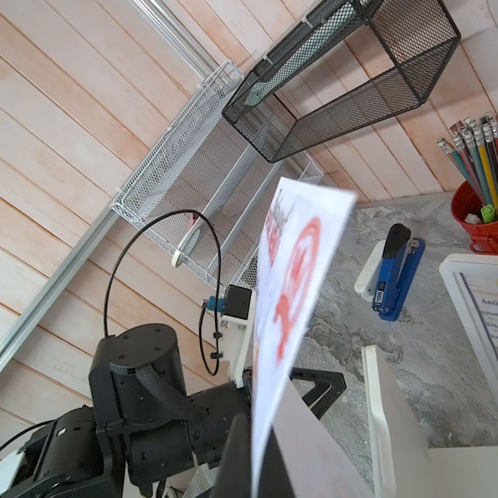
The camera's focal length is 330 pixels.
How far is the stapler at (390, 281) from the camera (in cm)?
54.1
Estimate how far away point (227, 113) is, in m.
0.608
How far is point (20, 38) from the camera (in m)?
0.610
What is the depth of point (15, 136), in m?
0.609
